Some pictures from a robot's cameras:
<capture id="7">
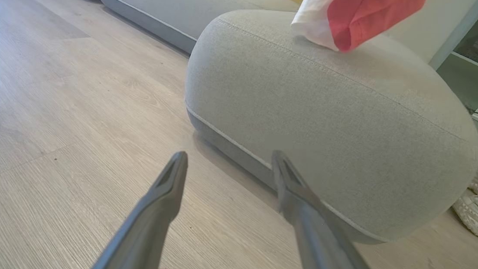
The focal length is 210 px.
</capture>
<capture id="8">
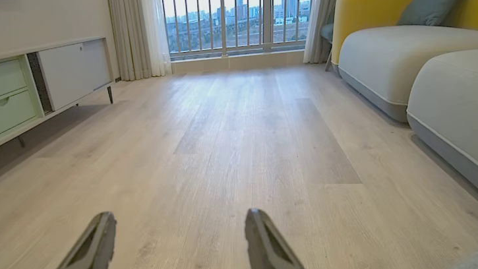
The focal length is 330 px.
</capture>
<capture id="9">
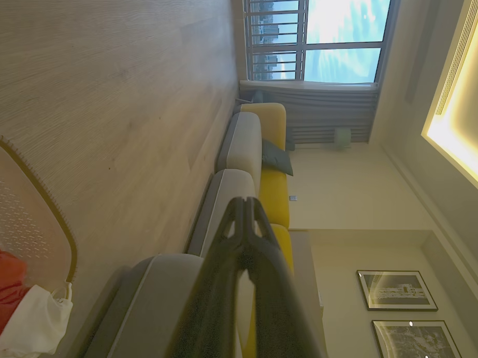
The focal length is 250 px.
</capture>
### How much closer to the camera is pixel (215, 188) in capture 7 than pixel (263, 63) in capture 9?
3396 mm.

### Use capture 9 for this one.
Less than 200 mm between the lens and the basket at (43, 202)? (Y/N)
N.

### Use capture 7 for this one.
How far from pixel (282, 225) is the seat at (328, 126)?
Roughly 271 mm.

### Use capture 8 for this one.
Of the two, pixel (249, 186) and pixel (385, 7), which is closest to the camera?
Pixel (249, 186).

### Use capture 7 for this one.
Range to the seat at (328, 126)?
Roughly 369 mm.

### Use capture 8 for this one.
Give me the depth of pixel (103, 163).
Roughly 1459 mm.

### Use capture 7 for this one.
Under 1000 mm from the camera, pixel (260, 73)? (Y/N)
Y.

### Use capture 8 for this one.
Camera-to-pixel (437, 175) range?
Roughly 1220 mm.

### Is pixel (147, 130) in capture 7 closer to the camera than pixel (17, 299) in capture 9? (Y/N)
N.

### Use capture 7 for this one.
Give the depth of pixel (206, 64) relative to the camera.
Roughly 467 mm.

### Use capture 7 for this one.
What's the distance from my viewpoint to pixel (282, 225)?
Roughly 504 mm.

